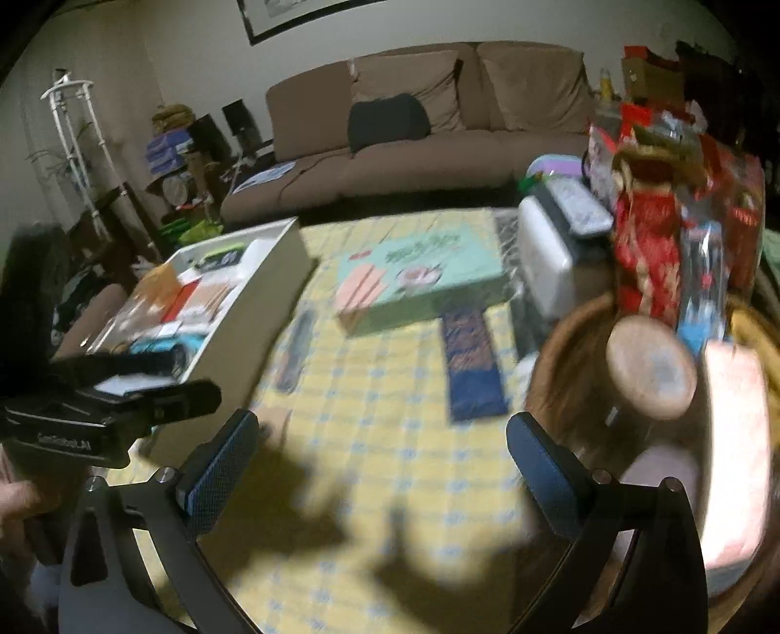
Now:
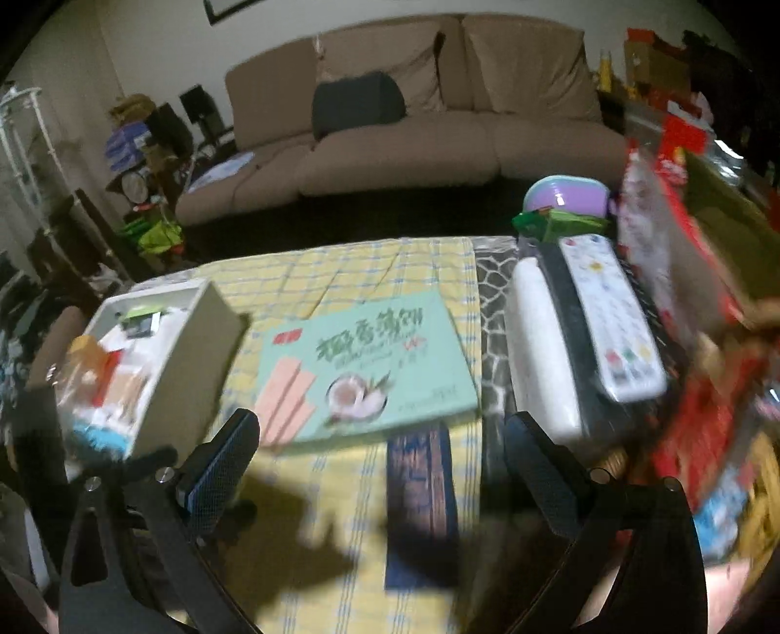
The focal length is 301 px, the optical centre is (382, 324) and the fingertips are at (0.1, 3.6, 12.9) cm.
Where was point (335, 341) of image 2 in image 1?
[399, 252]
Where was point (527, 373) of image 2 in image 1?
[532, 254]
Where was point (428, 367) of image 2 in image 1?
[467, 257]
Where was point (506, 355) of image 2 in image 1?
[520, 263]
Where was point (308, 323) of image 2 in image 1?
[376, 246]
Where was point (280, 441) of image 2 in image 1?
[360, 306]
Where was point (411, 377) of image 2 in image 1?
[456, 262]
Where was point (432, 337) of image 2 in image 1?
[468, 244]
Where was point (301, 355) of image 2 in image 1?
[373, 262]
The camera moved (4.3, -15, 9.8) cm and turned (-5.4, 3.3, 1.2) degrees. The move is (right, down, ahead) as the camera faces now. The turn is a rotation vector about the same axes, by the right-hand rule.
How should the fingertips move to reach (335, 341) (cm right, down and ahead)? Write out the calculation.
In image 1: (399, 252)
Lens distortion: small
Without the rotation = (399, 252) rotated by (5.4, -3.3, -1.2) degrees = (380, 221)
Parallax in y = 221 - 341 = -120 px
Pixels from centre = 221 - 324 = -103 px
Depth = (focal length · move down - pixels from centre · move ahead) / parallax = (301 · (-15) - (-103) · 9.8) / (-120) = (-4515 - (-1009.4)) / (-120) = -3505.6 / (-120) = 29.2 cm
Right of the camera = (x - centre x) · depth / focal length = (335 - 382) · 29.2 / 301 = -4.6 cm
Down from the camera = (y - centre y) · depth / focal length = (341 - 324) · 29.2 / 301 = 1.6 cm
From the fingertips = (right, down, depth) - fingertips = (-4.6, 1.6, 29.2) - (0.1, 3.6, 12.9) = (-4.7, -2.0, 16.3) cm
Between the fingers? no
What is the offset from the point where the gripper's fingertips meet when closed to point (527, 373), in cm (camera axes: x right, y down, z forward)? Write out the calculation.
In image 1: (532, 254)
Lens distortion: too large to triangulate
Depth by eye ≈ 21.3 cm
Right of the camera ≈ 11.2 cm
Down from the camera ≈ 3.9 cm
From the fingertips = (right, down, depth) - fingertips = (11.2, 3.9, 21.3) - (0.1, 3.6, 12.9) = (11.1, 0.3, 8.4) cm
Between the fingers? no
